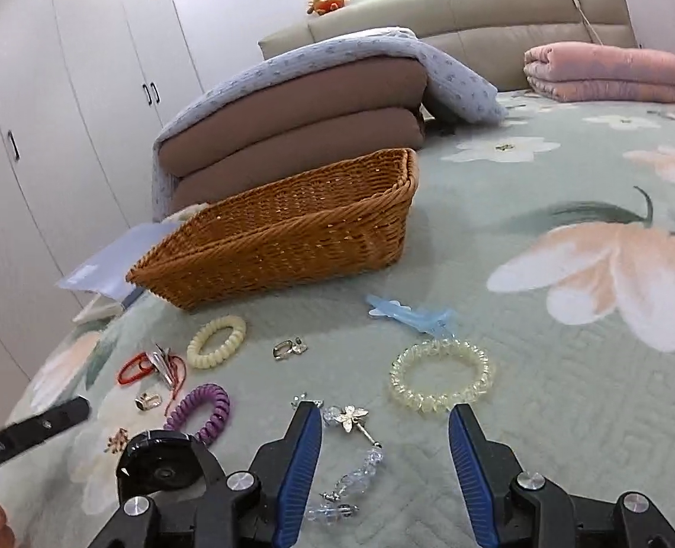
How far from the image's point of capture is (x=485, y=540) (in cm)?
5.9

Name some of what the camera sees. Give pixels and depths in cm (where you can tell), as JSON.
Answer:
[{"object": "blue blanket", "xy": [454, 85], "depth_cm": 64.9}, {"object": "black watch", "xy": [162, 467], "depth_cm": 15.2}, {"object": "wicker basket", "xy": [292, 234], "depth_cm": 25.9}, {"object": "cream coil ring", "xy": [218, 334]}, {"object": "dragonfly", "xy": [350, 419], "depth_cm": 16.6}, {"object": "clear bead bracelet", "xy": [442, 374]}]

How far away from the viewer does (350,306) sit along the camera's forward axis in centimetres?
25.8

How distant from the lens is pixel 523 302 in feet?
0.644

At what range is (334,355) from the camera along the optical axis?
215mm

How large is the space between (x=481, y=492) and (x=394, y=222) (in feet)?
0.688

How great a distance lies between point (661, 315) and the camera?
14.2 cm

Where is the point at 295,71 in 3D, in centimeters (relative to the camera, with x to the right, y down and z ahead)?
(-9.9, -42.6, 67.9)

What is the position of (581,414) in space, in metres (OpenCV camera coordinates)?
(0.103, 0.058, 0.121)

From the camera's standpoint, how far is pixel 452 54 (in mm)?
1417

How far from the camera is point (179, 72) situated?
1.778 m

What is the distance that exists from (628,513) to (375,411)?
0.129 meters

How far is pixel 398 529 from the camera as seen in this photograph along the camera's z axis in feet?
0.362

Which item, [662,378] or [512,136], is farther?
[512,136]

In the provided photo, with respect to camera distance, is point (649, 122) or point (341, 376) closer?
point (341, 376)

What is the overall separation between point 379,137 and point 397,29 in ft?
2.450

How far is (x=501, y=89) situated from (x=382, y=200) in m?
1.612

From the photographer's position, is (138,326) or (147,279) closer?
(147,279)
